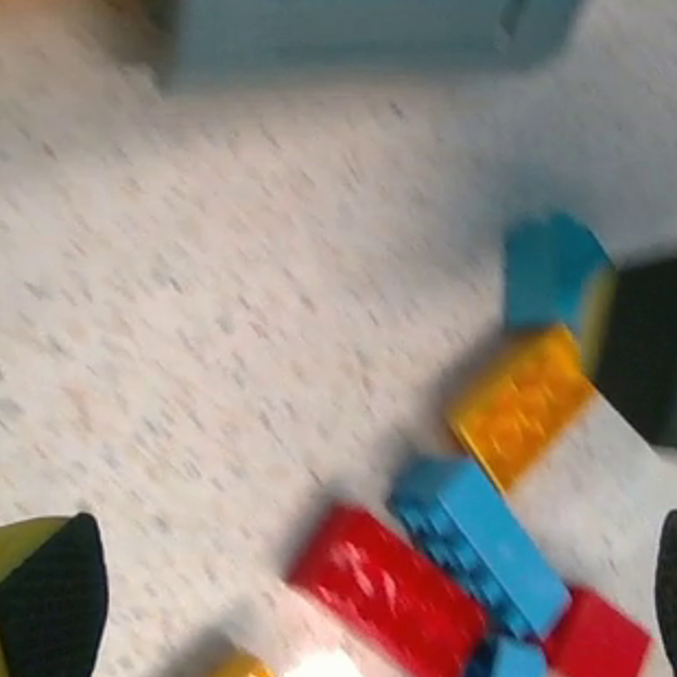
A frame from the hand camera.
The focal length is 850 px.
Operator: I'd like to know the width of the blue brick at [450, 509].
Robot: Around 28 millimetres.
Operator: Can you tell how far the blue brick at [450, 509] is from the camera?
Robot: Around 277 millimetres.
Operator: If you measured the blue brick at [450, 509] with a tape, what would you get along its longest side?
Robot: Around 72 millimetres.
